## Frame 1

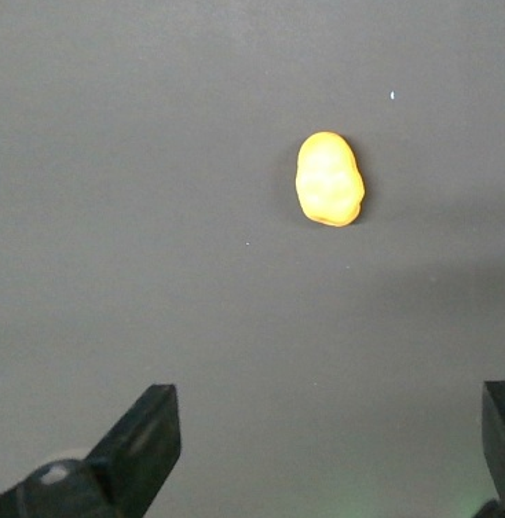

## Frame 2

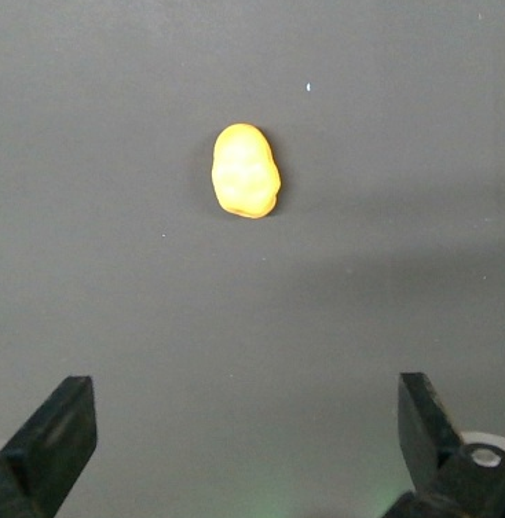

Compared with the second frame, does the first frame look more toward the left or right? left
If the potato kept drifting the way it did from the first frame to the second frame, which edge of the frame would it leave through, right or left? left
